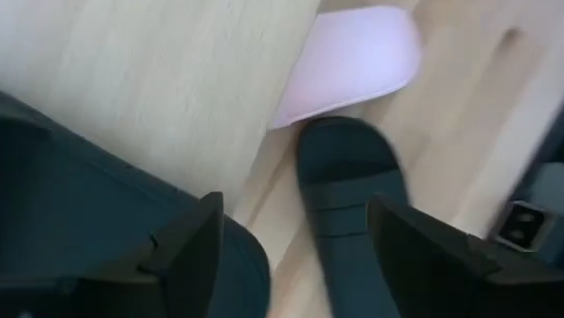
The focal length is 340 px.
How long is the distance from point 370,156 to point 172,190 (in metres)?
0.20

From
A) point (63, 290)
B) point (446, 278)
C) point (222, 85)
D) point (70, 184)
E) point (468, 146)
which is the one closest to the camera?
point (63, 290)

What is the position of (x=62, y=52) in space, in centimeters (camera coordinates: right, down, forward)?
(-10.5, -5.1, 15.3)

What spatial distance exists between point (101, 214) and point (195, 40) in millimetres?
92

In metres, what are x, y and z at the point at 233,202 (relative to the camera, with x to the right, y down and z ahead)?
(-0.025, 0.023, 0.173)

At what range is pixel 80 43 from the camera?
6.05 inches

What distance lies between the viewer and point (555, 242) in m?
0.31

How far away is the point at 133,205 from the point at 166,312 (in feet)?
0.31

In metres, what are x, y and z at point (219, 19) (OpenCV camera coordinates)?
(-0.031, -0.069, 0.162)

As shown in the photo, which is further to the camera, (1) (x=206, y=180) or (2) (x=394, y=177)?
(2) (x=394, y=177)

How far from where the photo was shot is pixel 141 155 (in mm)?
164

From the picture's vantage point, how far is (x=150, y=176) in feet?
0.49

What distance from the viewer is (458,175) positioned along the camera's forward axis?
34.5 cm

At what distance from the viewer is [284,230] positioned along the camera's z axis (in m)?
0.33

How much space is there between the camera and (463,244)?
0.237ft

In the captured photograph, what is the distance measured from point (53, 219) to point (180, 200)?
0.06 meters

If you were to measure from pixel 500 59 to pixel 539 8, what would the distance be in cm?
6.3

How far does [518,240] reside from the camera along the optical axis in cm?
32.5

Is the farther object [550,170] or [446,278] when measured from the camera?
[550,170]

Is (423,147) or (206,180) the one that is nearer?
(206,180)

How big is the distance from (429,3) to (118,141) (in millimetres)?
308

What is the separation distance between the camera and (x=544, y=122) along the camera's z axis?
351 mm

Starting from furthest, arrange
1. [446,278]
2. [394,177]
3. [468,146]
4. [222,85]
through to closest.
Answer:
[468,146] > [394,177] > [222,85] > [446,278]
